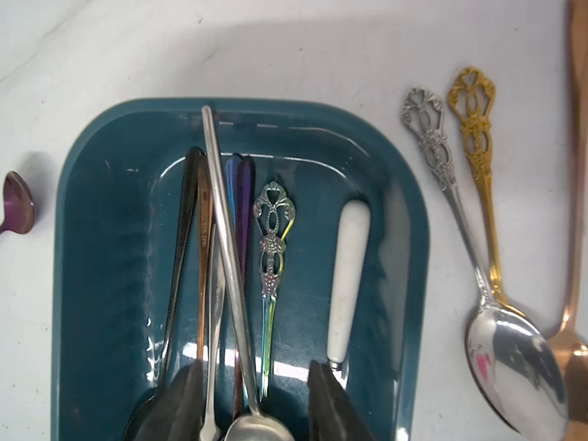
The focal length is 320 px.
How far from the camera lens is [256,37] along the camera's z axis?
0.596 feet

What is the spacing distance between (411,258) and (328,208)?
7.0 centimetres

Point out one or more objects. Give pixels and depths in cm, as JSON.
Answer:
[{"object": "long silver spoon", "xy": [231, 261], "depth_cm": 15.5}, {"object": "dark teal storage box", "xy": [89, 261], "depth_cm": 15.7}, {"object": "ornate silver spoon", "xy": [499, 335], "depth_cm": 17.3}]

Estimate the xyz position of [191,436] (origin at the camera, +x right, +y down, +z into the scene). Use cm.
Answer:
(-2.5, 4.8, 7.6)

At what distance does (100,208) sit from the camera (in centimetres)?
15.9

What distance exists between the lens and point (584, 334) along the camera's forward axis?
17.8 centimetres

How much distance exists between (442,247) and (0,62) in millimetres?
326

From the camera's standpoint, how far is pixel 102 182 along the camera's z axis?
15.5cm

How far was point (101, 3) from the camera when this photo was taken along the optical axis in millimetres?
192

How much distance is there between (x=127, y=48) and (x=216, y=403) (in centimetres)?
22.5

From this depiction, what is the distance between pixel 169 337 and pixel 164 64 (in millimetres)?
166

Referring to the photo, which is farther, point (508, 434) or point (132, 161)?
point (508, 434)

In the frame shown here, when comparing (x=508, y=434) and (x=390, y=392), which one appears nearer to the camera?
(x=390, y=392)

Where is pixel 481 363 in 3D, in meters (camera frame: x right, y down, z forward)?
(0.090, 0.064, 0.172)

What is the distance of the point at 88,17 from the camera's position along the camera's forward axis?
195mm

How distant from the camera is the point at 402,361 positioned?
0.417 ft

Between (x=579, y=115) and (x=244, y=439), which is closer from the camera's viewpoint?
(x=579, y=115)

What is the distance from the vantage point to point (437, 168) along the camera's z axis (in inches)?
6.92
